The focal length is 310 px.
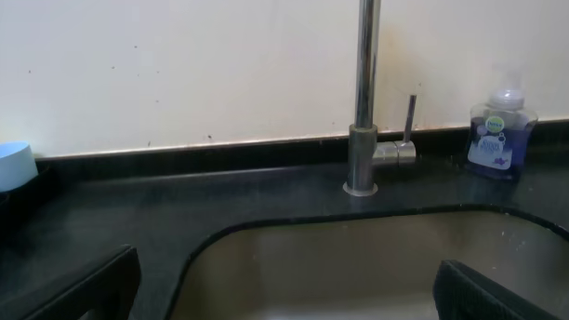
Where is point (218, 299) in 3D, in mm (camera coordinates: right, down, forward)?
(-79, 167, 364)

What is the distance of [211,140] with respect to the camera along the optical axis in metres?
0.506

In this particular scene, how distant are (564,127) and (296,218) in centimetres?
49.8

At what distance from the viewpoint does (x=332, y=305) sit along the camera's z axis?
1.382 feet

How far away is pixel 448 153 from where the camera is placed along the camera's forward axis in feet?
1.689

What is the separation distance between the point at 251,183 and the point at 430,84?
0.327 meters

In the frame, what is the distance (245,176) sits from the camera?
0.485 m

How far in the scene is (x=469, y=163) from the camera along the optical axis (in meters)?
0.466

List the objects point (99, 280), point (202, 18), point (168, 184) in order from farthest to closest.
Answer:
point (168, 184) > point (202, 18) > point (99, 280)

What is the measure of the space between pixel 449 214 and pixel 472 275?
34.8cm

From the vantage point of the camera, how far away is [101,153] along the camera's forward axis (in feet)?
1.633

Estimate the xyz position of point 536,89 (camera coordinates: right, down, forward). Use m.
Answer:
(0.418, -0.116, 0.498)

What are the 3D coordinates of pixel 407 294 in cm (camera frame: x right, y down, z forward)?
(17.4, 19.0, 42.4)

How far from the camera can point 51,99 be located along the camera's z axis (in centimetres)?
46.7

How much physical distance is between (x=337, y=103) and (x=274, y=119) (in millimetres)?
105

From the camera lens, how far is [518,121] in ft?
1.326

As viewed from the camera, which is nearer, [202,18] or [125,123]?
[202,18]

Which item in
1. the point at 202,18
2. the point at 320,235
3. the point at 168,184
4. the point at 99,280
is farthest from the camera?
the point at 168,184

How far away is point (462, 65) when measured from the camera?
478 millimetres

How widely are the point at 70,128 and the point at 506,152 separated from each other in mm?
658

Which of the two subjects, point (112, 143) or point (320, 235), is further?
point (112, 143)

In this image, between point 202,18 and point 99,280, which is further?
point 202,18

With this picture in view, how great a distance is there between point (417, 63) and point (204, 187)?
382mm
